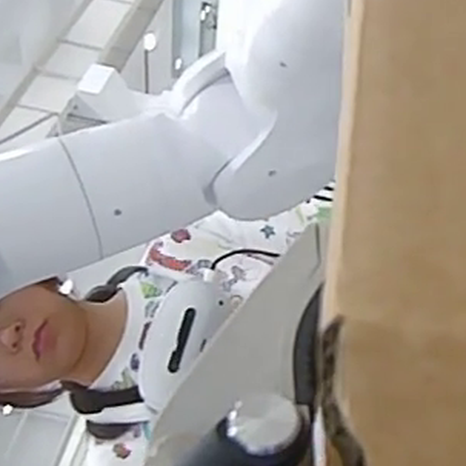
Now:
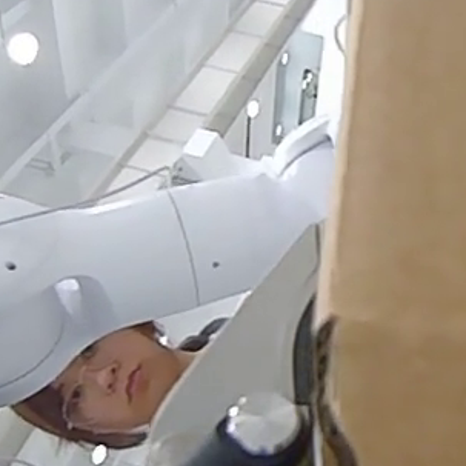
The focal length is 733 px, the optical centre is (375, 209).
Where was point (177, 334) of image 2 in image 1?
[82, 286]
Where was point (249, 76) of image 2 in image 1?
[145, 7]
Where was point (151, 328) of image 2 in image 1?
[55, 283]
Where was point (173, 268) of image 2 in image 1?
[70, 220]
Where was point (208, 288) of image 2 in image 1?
[112, 238]
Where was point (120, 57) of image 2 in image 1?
out of view
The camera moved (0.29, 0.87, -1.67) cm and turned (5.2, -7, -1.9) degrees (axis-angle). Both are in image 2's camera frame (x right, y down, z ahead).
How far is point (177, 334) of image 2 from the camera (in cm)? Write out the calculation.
Same point in image 1: (82, 286)
Lens distortion: small
Without the rotation = (82, 286) rotated by (-5.2, 7, 1.9) degrees = (175, 342)
Disparity in y = 342 − 334 = 8 px, too small to triangulate
Depth by eye ≈ 92.5 cm
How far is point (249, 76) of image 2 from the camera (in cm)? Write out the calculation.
Same point in image 1: (145, 7)
Lens distortion: small
Without the rotation = (145, 7) rotated by (-5.2, 7, 1.9) degrees = (249, 76)
Disparity in x = 249 − 249 = 0 px, too small to triangulate
Depth by eye ≈ 638.2 cm
